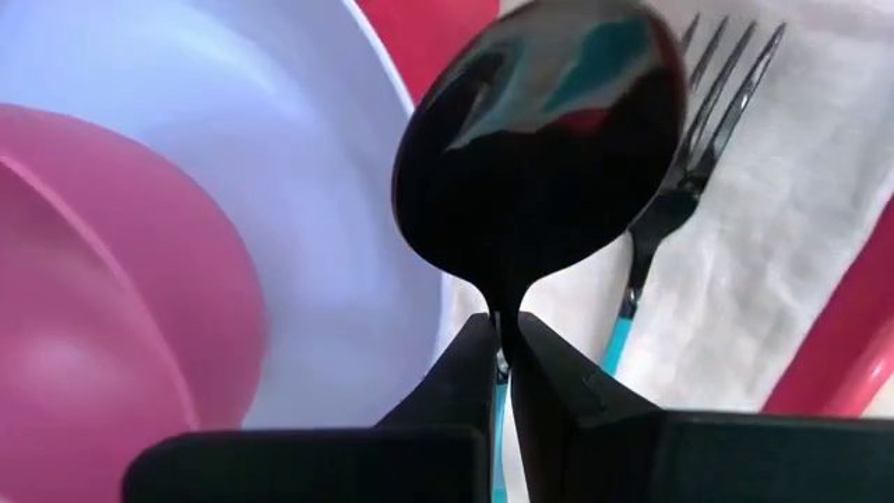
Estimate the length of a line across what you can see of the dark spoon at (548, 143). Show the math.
Real span ≈ 4.9 cm
Edge pixels: (455, 58), (632, 220)
Span in the image = √((632 − 455)² + (220 − 58)²) = 240 px
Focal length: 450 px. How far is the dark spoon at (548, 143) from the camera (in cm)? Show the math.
Distance from the camera = focal length × real span ÷ span in the image = 450 × 4.9 ÷ 240 = 9.2 cm
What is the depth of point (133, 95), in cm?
18.9
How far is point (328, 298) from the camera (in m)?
0.199
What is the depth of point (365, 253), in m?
0.187
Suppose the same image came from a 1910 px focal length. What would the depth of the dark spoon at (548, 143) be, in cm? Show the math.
Distance from the camera = focal length × real span ÷ span in the image = 1910 × 4.9 ÷ 240 = 39.0 cm
